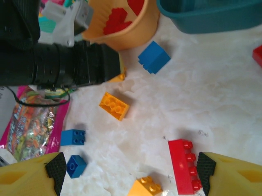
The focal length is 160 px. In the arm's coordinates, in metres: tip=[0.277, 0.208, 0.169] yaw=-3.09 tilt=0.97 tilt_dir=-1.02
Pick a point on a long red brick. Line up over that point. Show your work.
Long red brick: pixel (184, 165)
Going straight down, the gripper lands at: (193, 159)
Error right in the image: about -0.010 m
Error up in the image: about -0.007 m
Image right, in the arm's axes = (cos(yaw), sin(yaw)) = (cos(-3.09), sin(-3.09)) = (-0.999, -0.052)
Image up, in the arm's axes = (-sin(yaw), cos(yaw)) = (0.052, -0.999)
Move = error right * image right + error up * image up = -0.010 * (-0.999, -0.052) + (-0.007) * (0.052, -0.999) = (0.010, 0.008) m
New position = tip + move = (0.277, 0.208) + (0.010, 0.008) = (0.287, 0.216) m
Distance to move = sqrt(0.010^2 + 0.008^2) = 0.013 m
Lined up before the move (within 0.02 m)? 0.013 < 0.02, so yes
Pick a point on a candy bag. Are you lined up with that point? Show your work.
Candy bag: pixel (33, 123)
Going straight down, the gripper lands at: (193, 159)
Error right in the image: about -0.366 m
Error up in the image: about 0.085 m
Image right, in the arm's axes = (cos(yaw), sin(yaw)) = (cos(-3.09), sin(-3.09)) = (-0.999, -0.052)
Image up, in the arm's axes = (-sin(yaw), cos(yaw)) = (0.052, -0.999)
Move = error right * image right + error up * image up = -0.366 * (-0.999, -0.052) + 0.085 * (0.052, -0.999) = (0.370, -0.066) m
New position = tip + move = (0.277, 0.208) + (0.370, -0.066) = (0.647, 0.142) m
Distance to move = sqrt(0.370^2 + (-0.066)^2) = 0.376 m
Lined up (within 0.02 m)? 0.376 >= 0.02, so no
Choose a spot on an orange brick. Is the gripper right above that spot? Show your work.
Orange brick: pixel (114, 105)
Going straight down, the gripper lands at: (193, 159)
Error right in the image: about -0.135 m
Error up in the image: about 0.096 m
Image right, in the arm's axes = (cos(yaw), sin(yaw)) = (cos(-3.09), sin(-3.09)) = (-0.999, -0.052)
Image up, in the arm's axes = (-sin(yaw), cos(yaw)) = (0.052, -0.999)
Move = error right * image right + error up * image up = -0.135 * (-0.999, -0.052) + 0.096 * (0.052, -0.999) = (0.140, -0.089) m
New position = tip + move = (0.277, 0.208) + (0.140, -0.089) = (0.417, 0.119) m
Distance to move = sqrt(0.140^2 + (-0.089)^2) = 0.166 m
Lined up (within 0.02 m)? 0.166 >= 0.02, so no
